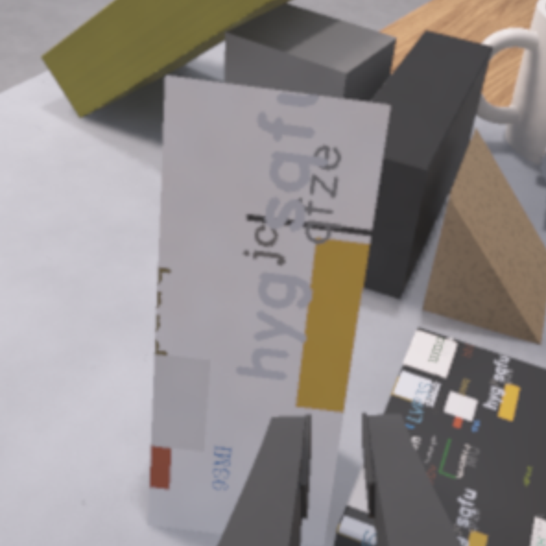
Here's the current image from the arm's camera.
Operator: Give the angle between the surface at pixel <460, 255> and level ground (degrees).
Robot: 90 deg
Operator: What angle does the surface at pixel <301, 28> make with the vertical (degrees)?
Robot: 90 deg
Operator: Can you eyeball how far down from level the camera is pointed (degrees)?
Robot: 40 deg
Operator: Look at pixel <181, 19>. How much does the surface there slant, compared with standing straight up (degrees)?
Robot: 0 deg
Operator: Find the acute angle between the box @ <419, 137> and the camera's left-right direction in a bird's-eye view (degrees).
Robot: 66 deg
